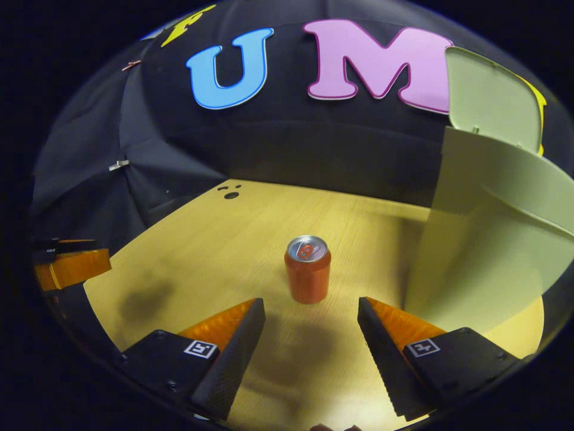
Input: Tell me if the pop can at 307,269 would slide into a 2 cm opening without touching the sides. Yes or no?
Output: no
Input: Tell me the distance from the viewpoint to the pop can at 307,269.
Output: 22.8 cm
